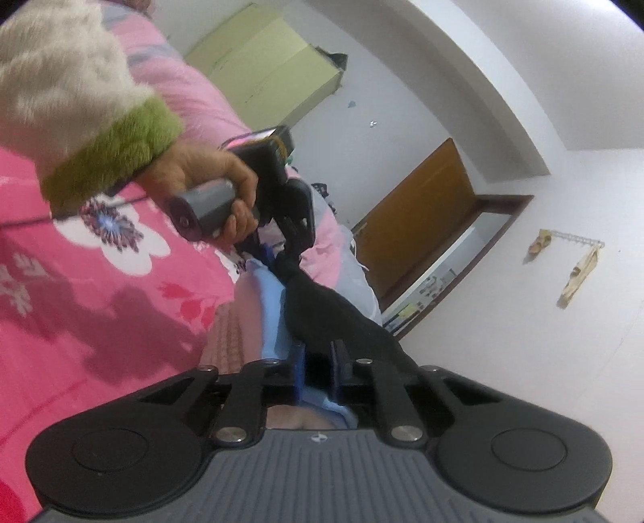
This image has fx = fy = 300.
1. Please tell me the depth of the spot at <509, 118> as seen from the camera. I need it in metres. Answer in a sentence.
It's about 1.71 metres away.
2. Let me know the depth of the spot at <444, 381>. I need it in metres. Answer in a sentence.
The camera is 0.08 metres from the spot at <444, 381>.
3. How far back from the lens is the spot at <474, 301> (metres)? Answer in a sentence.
The depth is 1.64 metres.
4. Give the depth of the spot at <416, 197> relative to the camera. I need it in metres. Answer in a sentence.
It's 2.27 metres away.
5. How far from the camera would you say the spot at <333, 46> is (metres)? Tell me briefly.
About 2.18 metres.
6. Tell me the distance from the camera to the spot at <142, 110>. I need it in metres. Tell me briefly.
Roughly 0.20 metres from the viewpoint.
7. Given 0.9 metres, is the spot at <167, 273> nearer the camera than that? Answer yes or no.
Yes.
